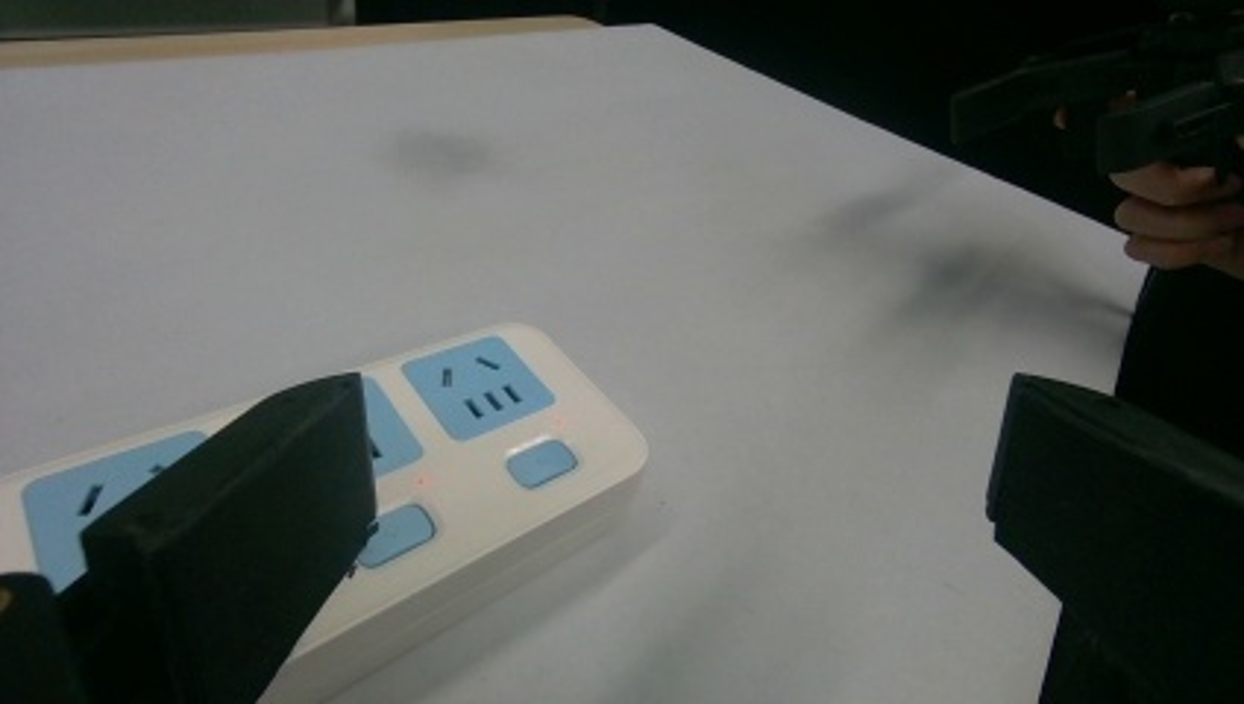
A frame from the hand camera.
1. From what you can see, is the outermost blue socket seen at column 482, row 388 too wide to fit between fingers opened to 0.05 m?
No
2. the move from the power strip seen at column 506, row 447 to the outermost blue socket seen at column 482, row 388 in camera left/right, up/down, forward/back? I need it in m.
Left 0.009 m; up 0.015 m; forward 0.014 m
